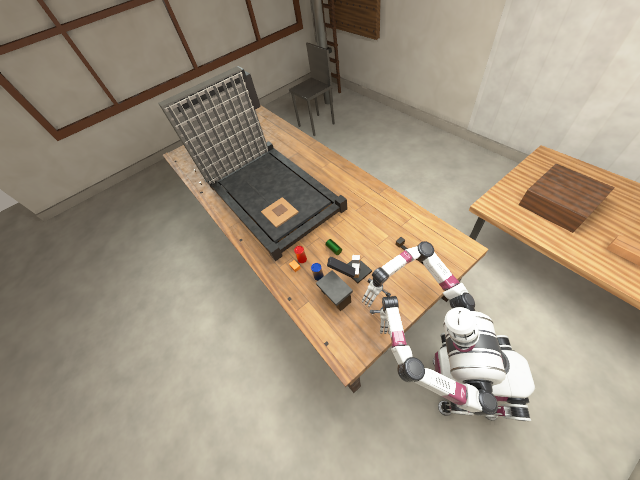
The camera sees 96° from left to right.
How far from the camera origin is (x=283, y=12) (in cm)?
451.1

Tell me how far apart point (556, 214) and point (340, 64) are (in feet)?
14.055

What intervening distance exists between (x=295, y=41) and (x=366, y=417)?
553.0cm

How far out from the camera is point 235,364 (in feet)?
8.300

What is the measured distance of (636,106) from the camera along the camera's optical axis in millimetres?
2426

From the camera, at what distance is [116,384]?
2.574m

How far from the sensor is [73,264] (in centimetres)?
352.0

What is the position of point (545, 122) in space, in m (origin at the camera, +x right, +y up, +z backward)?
(2.384, 1.242, -3.023)

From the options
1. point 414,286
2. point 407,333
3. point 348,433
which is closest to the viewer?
point 414,286

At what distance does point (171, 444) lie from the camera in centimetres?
223.7

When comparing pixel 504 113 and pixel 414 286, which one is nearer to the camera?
pixel 414 286

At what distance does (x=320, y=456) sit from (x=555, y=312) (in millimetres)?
2225

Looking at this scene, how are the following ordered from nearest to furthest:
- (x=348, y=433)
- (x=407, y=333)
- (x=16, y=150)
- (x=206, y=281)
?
(x=348, y=433) < (x=407, y=333) < (x=206, y=281) < (x=16, y=150)

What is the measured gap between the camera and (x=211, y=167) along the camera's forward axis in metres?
2.582

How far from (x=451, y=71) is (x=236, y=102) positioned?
273.4cm

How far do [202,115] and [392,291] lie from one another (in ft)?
6.472

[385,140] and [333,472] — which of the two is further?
[385,140]

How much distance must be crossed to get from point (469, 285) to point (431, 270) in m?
1.296

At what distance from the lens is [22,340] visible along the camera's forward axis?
9.788ft

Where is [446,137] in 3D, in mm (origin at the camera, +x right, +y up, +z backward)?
(1743, 1412, -3938)

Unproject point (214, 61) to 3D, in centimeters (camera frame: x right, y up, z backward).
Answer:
(-156.8, 265.3, -424.9)

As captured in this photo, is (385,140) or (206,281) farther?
(385,140)

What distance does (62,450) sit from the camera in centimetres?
232.0
